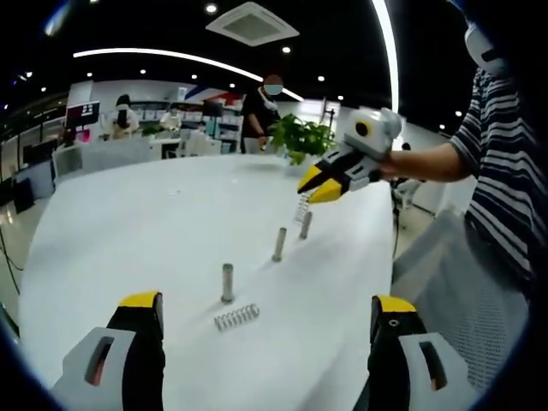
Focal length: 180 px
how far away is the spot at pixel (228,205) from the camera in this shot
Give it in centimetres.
Around 46.9 centimetres.

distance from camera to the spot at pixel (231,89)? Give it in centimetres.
It's about 453.2 centimetres away.

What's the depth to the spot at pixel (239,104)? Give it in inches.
Depth: 187.2 inches.

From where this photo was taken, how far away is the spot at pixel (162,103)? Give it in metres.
3.256 metres from the camera.

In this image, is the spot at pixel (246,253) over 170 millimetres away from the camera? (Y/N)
Y

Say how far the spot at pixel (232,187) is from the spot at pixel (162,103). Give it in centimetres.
approx 448.3 centimetres

